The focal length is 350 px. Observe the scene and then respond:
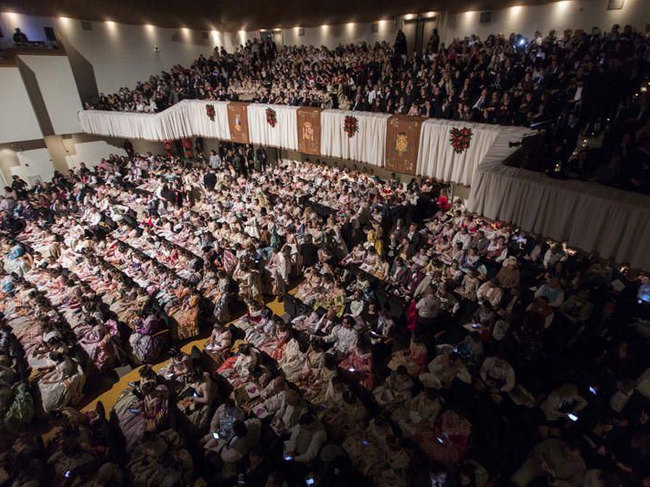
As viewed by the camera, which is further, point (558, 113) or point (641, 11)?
point (641, 11)

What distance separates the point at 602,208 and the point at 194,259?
29.0 ft

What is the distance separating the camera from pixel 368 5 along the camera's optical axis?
16.3 metres

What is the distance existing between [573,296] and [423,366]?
124 inches

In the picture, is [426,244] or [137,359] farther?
[426,244]

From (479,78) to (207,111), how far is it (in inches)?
465

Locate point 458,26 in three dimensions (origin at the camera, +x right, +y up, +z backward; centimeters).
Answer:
(623, 1010, -1643)

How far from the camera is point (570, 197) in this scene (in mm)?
5014

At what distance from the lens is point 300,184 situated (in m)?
13.9

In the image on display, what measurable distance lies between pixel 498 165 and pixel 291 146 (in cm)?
999

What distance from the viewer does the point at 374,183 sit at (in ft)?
42.7

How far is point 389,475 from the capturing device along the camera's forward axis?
14.3 feet

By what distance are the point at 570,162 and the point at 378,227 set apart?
15.3 ft

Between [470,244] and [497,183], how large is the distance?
348cm

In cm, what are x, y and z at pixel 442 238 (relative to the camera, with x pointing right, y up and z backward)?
(314, 15, -944)

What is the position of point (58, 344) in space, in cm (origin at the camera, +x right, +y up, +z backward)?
(-490, -187, -650)

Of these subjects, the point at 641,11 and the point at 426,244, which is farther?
the point at 641,11

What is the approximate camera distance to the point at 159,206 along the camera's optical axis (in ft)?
44.5

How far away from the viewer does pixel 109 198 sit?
1459cm

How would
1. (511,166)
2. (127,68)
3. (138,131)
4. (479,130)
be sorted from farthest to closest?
(127,68) → (138,131) → (479,130) → (511,166)

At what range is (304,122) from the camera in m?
13.7

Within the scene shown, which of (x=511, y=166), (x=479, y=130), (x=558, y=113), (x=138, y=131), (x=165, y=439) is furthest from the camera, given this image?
(x=138, y=131)

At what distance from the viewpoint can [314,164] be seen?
1580 centimetres
